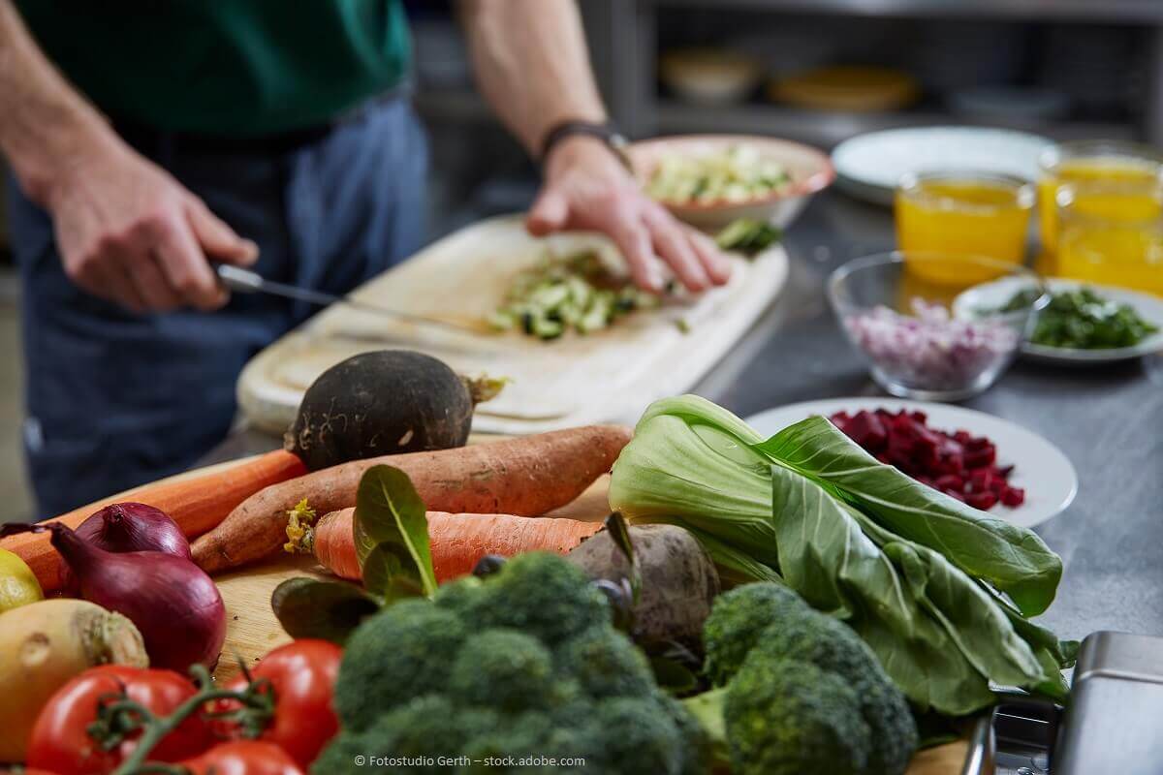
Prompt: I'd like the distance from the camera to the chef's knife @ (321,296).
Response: roughly 128.7 centimetres

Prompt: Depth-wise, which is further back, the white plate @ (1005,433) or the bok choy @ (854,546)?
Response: the white plate

